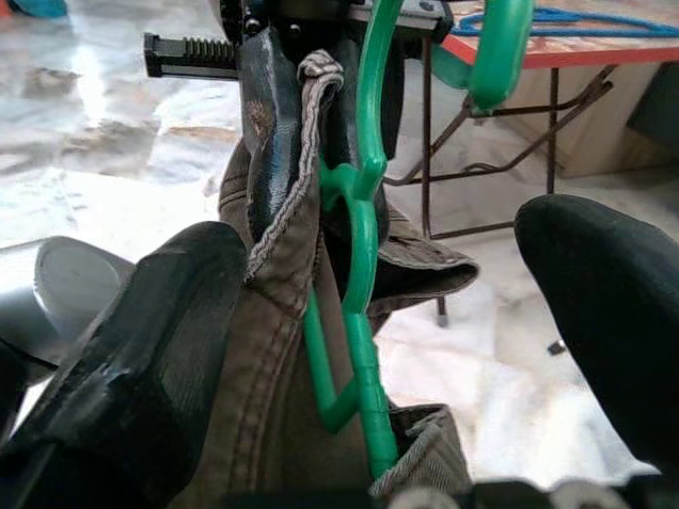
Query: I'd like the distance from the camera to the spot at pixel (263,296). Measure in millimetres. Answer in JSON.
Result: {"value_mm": 102}
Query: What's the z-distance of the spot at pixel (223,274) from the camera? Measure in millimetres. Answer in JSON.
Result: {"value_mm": 81}
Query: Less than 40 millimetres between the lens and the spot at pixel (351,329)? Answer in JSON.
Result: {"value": false}
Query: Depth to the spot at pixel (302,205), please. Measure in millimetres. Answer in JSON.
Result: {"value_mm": 103}
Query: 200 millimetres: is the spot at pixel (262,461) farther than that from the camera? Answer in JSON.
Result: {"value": false}
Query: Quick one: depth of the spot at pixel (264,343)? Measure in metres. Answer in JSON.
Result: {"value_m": 0.102}
